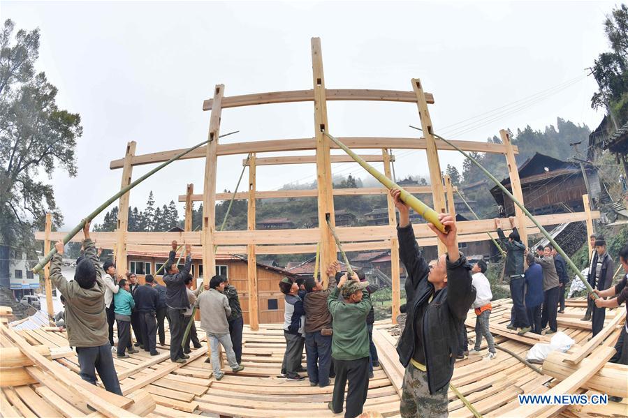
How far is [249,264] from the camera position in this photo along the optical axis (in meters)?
7.74

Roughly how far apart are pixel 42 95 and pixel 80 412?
31775mm

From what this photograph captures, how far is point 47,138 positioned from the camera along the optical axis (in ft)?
77.5

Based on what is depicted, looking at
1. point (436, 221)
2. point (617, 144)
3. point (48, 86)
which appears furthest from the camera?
point (48, 86)

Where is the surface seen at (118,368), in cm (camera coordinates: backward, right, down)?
(-571, -364, 297)

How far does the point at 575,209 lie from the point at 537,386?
1038 inches

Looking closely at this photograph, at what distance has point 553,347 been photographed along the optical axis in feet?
16.2

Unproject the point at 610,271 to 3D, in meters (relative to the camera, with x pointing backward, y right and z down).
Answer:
(-6.01, 5.81, 1.22)

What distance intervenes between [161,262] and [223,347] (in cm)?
1398

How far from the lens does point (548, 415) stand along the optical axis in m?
2.47

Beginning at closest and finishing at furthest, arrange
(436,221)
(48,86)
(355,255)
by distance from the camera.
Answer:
(436,221) < (48,86) < (355,255)

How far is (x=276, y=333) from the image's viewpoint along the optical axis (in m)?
7.62

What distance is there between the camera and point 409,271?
2.91 m

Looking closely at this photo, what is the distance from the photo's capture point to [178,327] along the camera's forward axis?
20.4ft

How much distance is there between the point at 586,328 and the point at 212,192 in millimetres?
8246

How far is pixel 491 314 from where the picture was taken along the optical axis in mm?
8844

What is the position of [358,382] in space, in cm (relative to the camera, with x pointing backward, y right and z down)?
(-390, 56, 221)

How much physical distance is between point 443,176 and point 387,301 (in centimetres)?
1891

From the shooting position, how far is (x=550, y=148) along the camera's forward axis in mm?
67938

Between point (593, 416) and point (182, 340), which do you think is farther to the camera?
point (182, 340)

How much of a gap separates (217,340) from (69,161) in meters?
25.5

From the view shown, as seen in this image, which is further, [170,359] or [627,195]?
[627,195]

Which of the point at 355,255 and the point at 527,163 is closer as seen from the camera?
the point at 527,163
